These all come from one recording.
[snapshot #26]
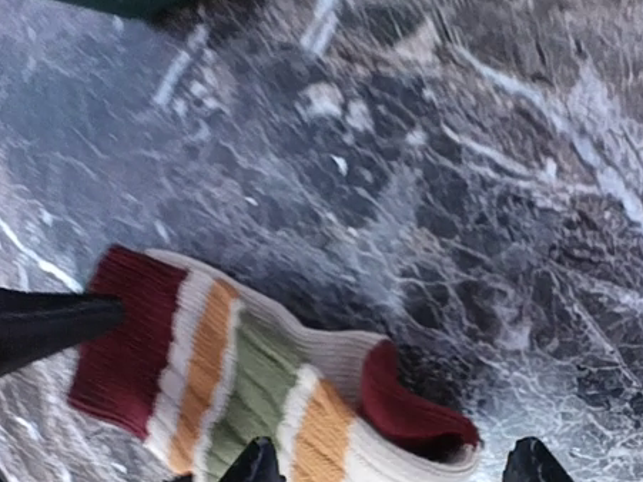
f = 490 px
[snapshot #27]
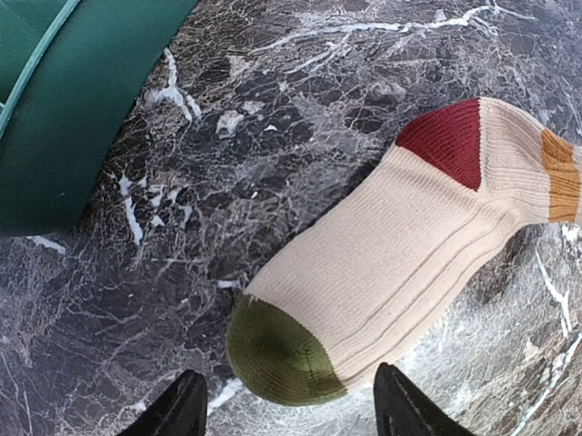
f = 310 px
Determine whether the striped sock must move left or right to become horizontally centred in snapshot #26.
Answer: right
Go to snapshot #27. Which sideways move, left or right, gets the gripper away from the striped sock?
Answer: left
